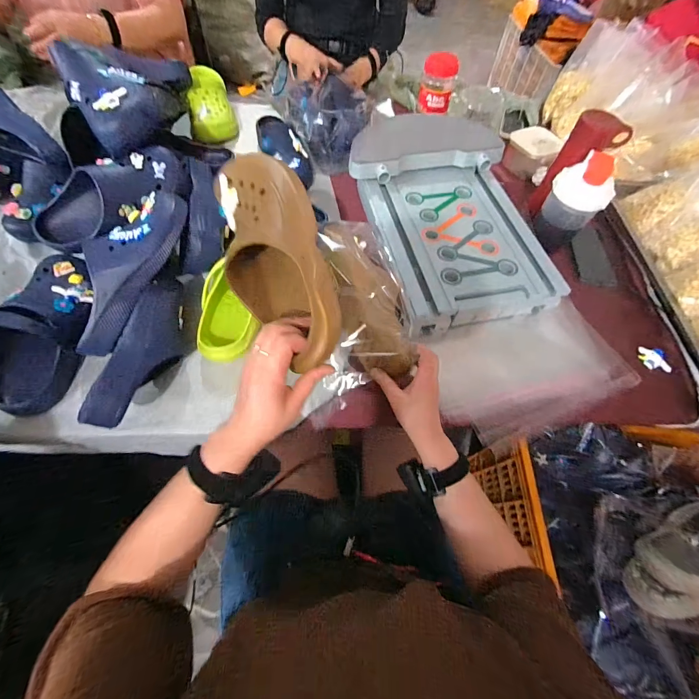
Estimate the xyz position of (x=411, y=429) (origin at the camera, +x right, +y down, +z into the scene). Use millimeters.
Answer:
(86, 111, 453)

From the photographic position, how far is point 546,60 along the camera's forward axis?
5.990 ft

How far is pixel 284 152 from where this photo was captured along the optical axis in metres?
0.74

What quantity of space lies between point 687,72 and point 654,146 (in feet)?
0.50

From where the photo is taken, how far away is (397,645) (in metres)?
0.39

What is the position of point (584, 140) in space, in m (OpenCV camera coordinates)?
(0.418, -0.371, 0.580)

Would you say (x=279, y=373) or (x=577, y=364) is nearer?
(x=279, y=373)

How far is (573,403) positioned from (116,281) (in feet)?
2.49

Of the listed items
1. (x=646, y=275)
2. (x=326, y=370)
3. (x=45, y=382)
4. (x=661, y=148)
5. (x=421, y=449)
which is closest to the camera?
(x=326, y=370)

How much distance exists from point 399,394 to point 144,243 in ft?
1.49

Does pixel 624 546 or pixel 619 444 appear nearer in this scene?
pixel 624 546

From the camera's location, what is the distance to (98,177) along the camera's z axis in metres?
0.53

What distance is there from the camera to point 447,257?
24.10 inches

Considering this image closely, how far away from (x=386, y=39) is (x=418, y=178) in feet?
2.33

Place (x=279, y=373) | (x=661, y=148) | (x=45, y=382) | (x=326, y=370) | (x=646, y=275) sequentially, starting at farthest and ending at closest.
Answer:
(x=661, y=148)
(x=646, y=275)
(x=45, y=382)
(x=326, y=370)
(x=279, y=373)

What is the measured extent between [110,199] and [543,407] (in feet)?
2.65

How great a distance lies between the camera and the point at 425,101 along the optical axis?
924 millimetres

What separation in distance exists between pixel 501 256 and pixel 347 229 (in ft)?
0.97

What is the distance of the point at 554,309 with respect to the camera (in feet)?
2.02

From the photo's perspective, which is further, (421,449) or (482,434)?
(482,434)

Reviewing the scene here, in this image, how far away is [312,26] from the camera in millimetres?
1028

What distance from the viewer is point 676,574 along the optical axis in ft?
1.76

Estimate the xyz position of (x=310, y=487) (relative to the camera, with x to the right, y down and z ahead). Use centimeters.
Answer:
(-7.4, 25.6, 60.7)
